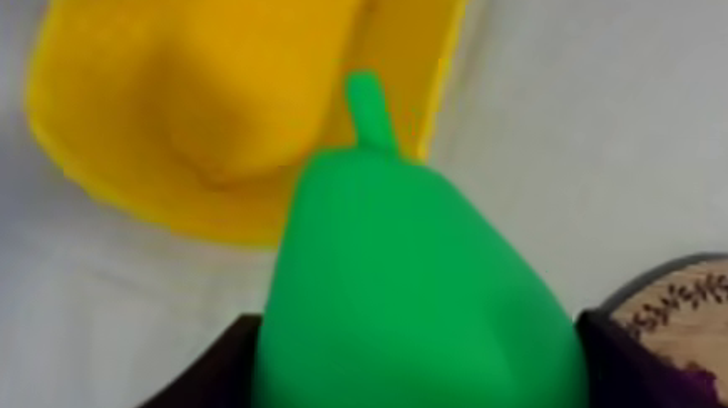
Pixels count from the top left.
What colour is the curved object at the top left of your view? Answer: It is yellow.
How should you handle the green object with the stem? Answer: Hold it gently but securely around its rounded body rather than by its thin stem.
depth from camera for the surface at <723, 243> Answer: I'd say 442 mm.
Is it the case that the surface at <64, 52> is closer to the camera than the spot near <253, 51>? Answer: yes
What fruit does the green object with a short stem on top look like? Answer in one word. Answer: Pear
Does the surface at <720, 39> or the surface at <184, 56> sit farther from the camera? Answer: Probably the surface at <720, 39>.
